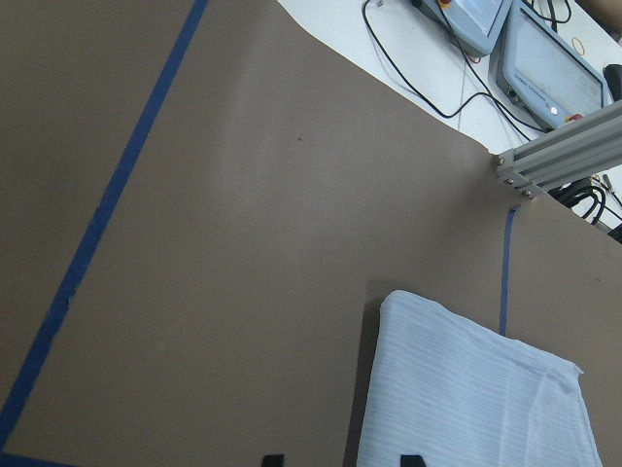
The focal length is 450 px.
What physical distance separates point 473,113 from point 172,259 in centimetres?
58.7

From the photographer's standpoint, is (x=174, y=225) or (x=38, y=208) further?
(x=174, y=225)

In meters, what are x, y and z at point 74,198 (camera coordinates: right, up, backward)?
(-0.155, 0.024, -0.295)

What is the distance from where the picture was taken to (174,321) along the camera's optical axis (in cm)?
30.8

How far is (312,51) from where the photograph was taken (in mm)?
436

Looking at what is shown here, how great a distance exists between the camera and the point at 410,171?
0.465 m

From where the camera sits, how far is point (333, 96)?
1.432ft

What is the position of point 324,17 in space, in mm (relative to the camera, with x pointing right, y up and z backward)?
(17, 294, -610)

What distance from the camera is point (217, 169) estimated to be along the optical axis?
13.90 inches

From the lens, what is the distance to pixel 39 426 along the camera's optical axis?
25.5 centimetres

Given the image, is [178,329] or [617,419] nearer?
[178,329]

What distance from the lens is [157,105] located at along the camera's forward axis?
341 mm

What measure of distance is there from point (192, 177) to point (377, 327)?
0.201 metres

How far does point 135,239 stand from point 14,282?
0.243 ft

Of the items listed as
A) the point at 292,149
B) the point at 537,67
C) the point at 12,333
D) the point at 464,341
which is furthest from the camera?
the point at 537,67

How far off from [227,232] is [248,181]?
1.87 inches

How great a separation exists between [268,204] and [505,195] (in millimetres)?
316

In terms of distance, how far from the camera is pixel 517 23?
81.9 centimetres

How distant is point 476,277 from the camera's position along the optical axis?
0.479 m

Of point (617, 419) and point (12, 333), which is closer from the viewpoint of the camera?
point (12, 333)

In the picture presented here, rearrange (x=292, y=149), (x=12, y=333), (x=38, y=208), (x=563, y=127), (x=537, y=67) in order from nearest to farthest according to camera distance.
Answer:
(x=12, y=333) → (x=38, y=208) → (x=292, y=149) → (x=563, y=127) → (x=537, y=67)

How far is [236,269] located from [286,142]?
124 mm

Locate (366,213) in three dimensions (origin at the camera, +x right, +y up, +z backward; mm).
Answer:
(52, 21, -422)
